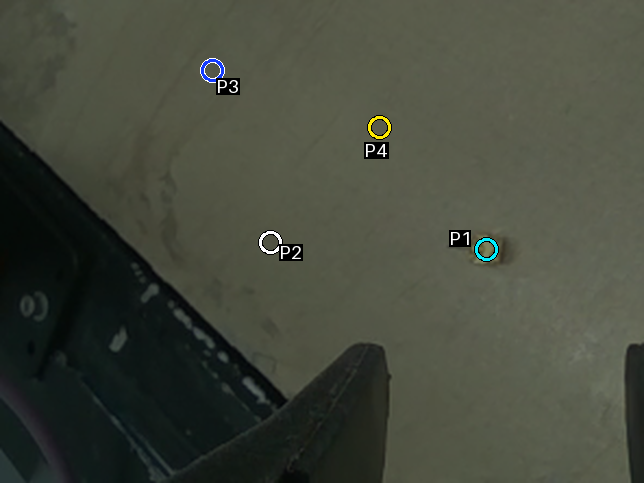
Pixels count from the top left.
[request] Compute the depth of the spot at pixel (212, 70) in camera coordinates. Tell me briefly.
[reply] Estimated at 413 millimetres.
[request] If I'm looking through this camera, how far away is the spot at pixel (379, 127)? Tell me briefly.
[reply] 349 millimetres from the camera.
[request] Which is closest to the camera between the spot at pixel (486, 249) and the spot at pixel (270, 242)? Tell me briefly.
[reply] The spot at pixel (486, 249) is in front.
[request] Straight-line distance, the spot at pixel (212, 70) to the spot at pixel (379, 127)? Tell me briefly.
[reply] Around 97 millimetres.
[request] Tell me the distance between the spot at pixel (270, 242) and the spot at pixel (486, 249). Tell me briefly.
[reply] It's about 103 millimetres.
